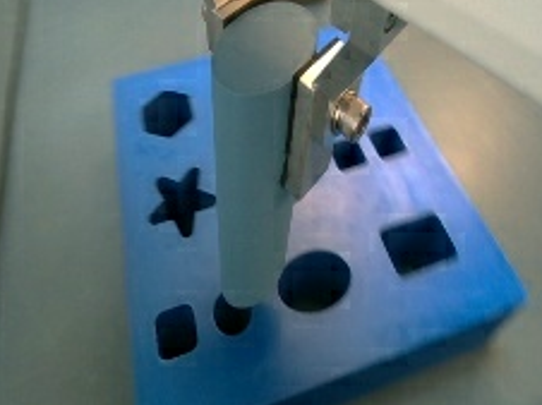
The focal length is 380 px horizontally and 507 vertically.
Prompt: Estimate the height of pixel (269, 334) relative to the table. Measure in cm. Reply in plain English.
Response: Relative to the table, the height of pixel (269, 334) is 4.9 centimetres.

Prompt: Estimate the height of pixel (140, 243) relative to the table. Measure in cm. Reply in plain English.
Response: Pixel (140, 243) is 5.0 centimetres above the table.

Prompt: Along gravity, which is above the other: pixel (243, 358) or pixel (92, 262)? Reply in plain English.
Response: The one that's higher is pixel (243, 358).

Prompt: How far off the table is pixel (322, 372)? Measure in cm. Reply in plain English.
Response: Relative to the table, the height of pixel (322, 372) is 4.9 centimetres.

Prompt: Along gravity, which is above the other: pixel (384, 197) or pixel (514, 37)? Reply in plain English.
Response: The one that's higher is pixel (514, 37).

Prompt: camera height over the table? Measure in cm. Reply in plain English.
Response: The lens's height over the table is 24.8 centimetres.

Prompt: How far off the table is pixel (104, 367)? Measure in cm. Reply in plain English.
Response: Relative to the table, the height of pixel (104, 367) is 0.0 centimetres.

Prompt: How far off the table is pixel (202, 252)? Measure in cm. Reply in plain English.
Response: Pixel (202, 252) is 4.9 centimetres above the table.

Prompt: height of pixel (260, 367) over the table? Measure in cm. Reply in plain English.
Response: Relative to the table, the height of pixel (260, 367) is 5.0 centimetres.

